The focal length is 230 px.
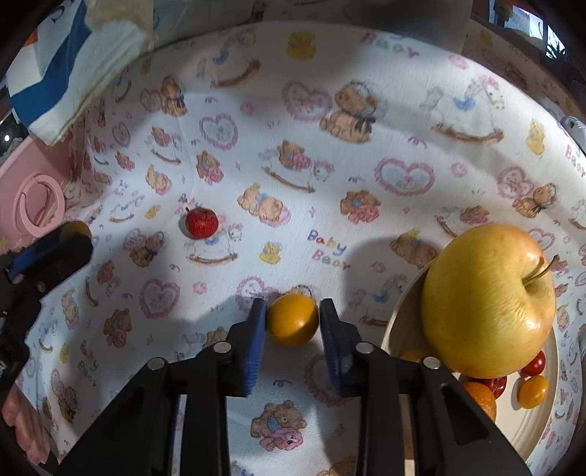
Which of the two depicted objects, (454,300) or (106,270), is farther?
(106,270)

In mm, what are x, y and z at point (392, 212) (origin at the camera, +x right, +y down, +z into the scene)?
(72, -25, 150)

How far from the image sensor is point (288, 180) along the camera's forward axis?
162 millimetres

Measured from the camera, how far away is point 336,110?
0.10 m

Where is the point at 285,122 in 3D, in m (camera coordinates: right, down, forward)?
(-0.005, -0.074, 0.119)

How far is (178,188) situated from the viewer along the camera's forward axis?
0.20 metres

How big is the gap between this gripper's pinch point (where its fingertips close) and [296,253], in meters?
0.04

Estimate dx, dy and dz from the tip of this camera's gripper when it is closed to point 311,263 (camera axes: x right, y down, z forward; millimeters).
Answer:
(11, -25, 28)

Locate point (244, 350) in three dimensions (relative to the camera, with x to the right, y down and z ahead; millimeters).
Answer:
(-18, 39, 77)

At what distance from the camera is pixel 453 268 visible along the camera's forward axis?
0.09 m

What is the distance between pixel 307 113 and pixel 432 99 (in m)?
0.07

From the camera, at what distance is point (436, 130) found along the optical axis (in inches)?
3.33

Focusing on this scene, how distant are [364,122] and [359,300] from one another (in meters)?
0.11

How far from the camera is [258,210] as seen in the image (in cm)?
18.4

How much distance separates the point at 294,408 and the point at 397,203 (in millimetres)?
144

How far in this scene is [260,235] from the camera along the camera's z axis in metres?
0.17

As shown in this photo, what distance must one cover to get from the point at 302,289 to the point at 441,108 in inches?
5.28

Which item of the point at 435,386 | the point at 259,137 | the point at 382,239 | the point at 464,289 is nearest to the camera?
the point at 435,386

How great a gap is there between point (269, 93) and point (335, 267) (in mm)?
121

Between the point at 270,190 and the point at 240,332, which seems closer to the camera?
the point at 240,332

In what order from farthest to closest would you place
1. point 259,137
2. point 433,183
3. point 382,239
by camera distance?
1. point 382,239
2. point 259,137
3. point 433,183

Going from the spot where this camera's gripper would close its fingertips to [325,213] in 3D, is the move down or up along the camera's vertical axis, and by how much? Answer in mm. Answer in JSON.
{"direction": "up", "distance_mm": 63}

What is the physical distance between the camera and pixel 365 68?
76 mm

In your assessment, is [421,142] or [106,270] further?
[106,270]

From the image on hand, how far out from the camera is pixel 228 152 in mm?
158

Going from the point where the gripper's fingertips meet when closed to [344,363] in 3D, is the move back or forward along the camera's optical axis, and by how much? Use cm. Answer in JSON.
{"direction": "back", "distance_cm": 5.7}
